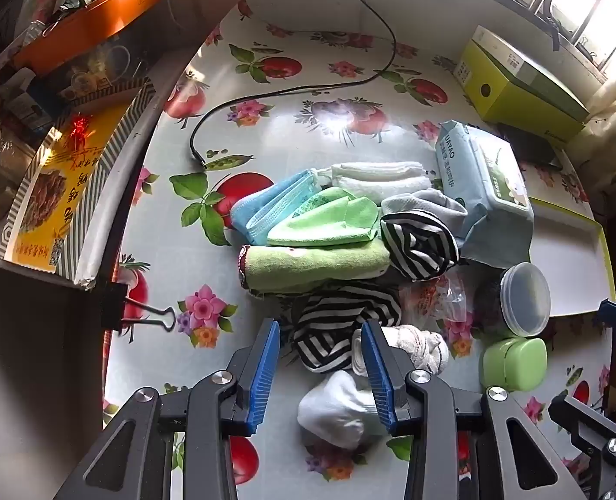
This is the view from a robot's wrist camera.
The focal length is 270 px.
<question>Estimate the camera's range to pixel (246, 482). Give it in inches. Just the number.</question>
<answer>6.8</answer>
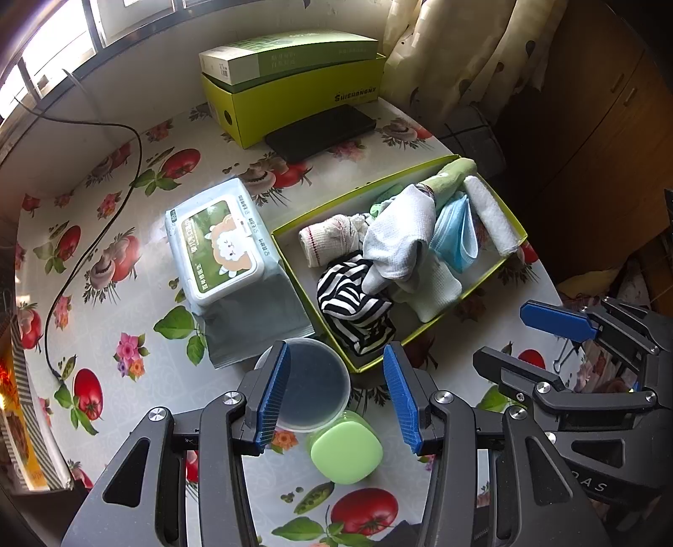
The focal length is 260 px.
<question>Estimate the camera's range to pixel (357, 257). Give it in inches. Just the number.</question>
<answer>9.4</answer>
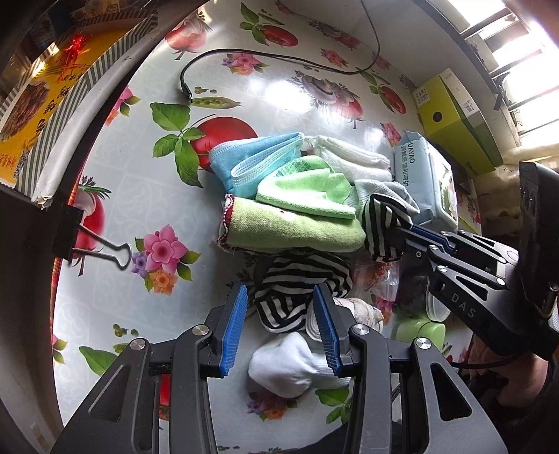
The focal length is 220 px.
<question>Estimate the camera's range to pixel (266, 316). Give it in inches. Just the number.</question>
<answer>6.7</answer>
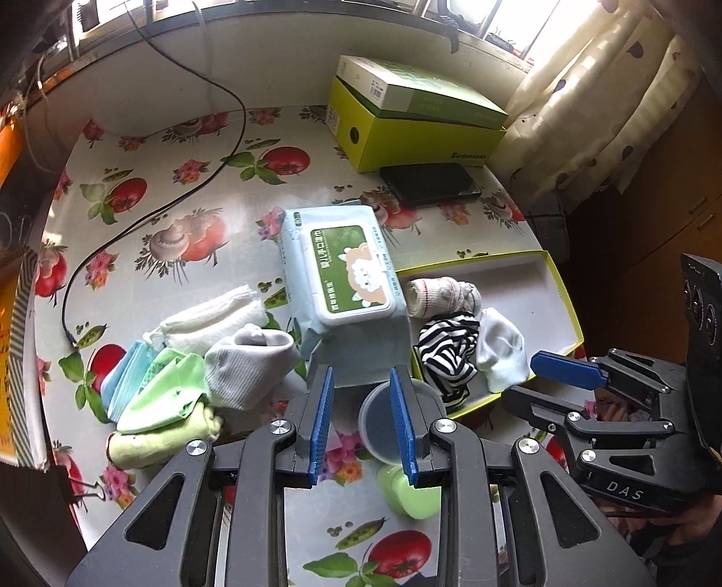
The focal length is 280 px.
<question>Estimate the camera's range to pixel (358, 163). Give it in inches. Just the number.</question>
<answer>13.9</answer>
